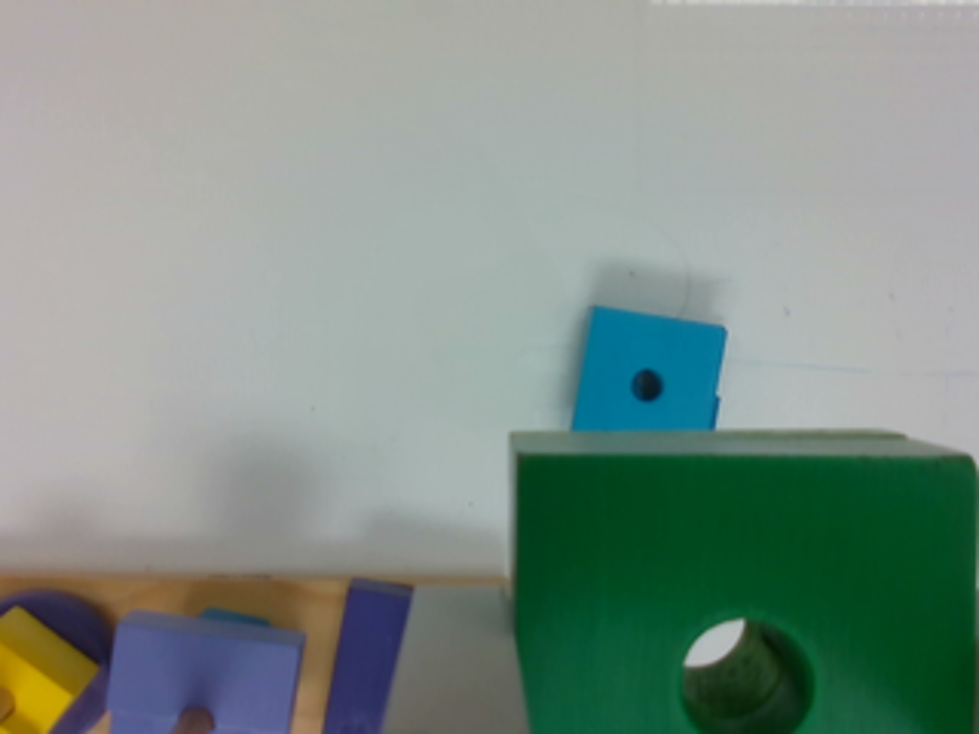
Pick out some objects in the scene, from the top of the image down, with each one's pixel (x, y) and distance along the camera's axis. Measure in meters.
1. blue block with hole: [640, 371]; 0.466 m
2. wooden board: [313, 607]; 0.467 m
3. purple block: [374, 616]; 0.453 m
4. purple block: [71, 619]; 0.445 m
5. purple block: [163, 665]; 0.396 m
6. yellow block: [44, 674]; 0.411 m

